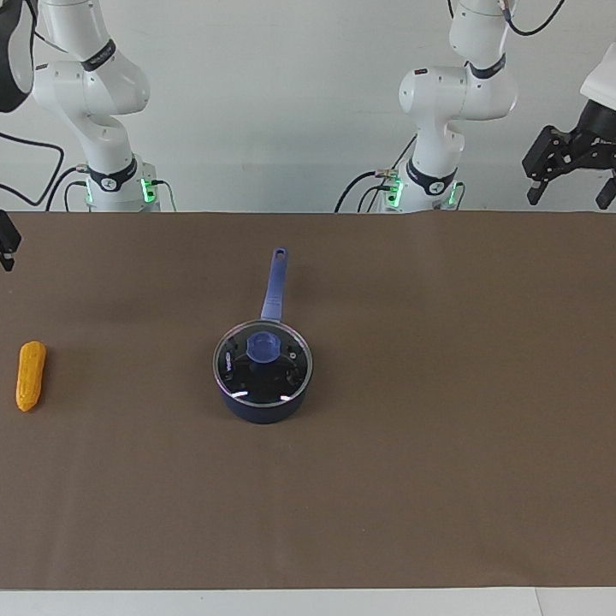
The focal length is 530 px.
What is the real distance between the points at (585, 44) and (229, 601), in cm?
179.7
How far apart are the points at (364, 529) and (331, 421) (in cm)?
18.6
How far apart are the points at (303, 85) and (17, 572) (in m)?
1.508
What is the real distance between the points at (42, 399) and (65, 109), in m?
0.623
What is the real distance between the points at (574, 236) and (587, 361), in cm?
34.2
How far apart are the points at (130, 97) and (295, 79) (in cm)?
72.2
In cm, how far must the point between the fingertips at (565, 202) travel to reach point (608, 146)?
9.4
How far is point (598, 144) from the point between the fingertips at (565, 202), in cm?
9.6
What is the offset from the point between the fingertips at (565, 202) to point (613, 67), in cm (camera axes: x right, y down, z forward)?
-5.3, -9.8, -17.3
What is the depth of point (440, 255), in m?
1.165
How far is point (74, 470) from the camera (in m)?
0.877
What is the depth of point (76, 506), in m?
0.842
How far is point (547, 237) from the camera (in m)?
1.206
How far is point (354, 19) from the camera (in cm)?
150.4
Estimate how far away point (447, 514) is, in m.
0.842
